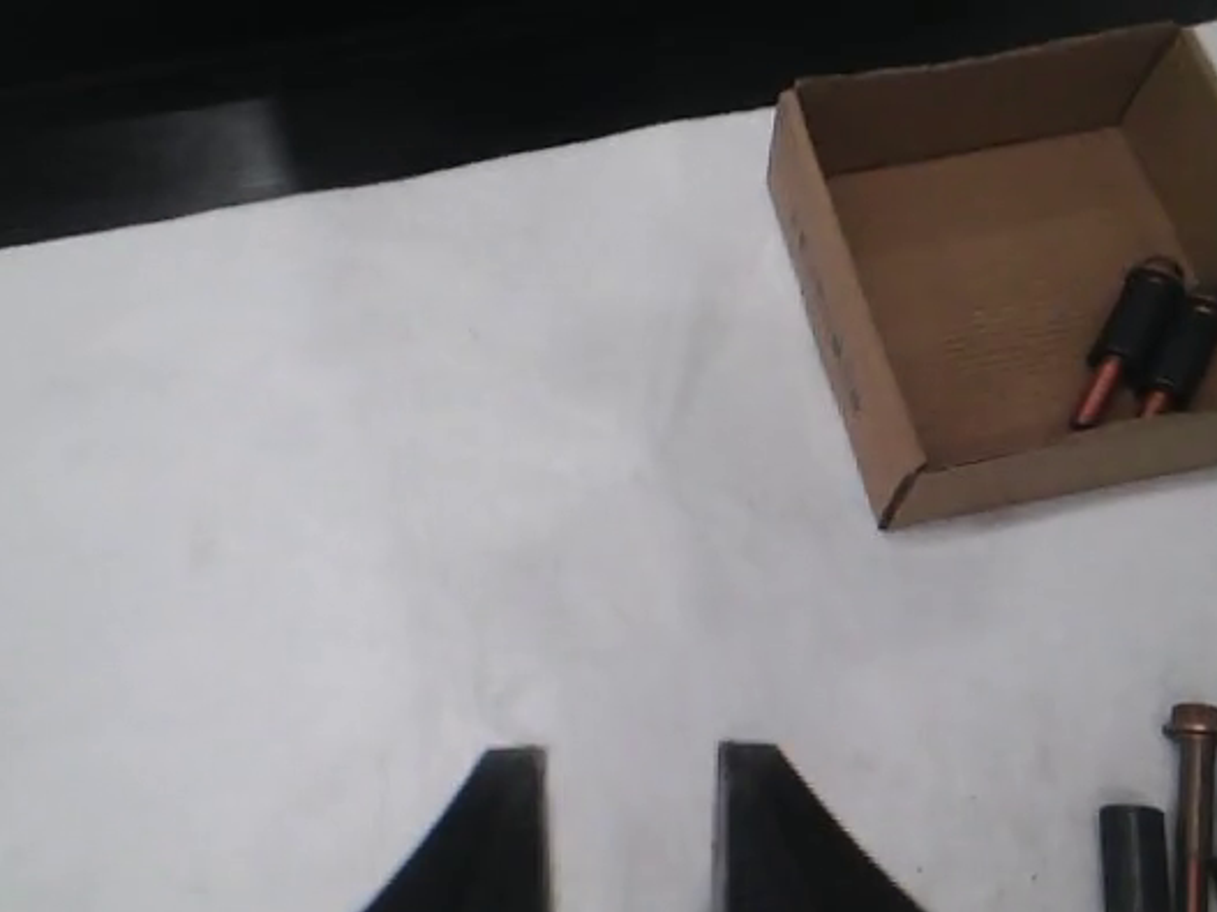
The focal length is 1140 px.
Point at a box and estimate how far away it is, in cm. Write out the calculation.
Location: (1081, 469)
Edges: (1020, 52), (1108, 487)
Apparent span = sqrt((1108 - 1020)**2 + (487 - 52)**2) = 444 px
Actual span ~ 15.8 cm
Depth = focal length * actual span / apparent span = 1140 * 15.8 / 444 = 40.6 cm
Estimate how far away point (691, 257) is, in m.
0.437
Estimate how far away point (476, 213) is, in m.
0.445
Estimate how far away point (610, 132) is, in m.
0.462
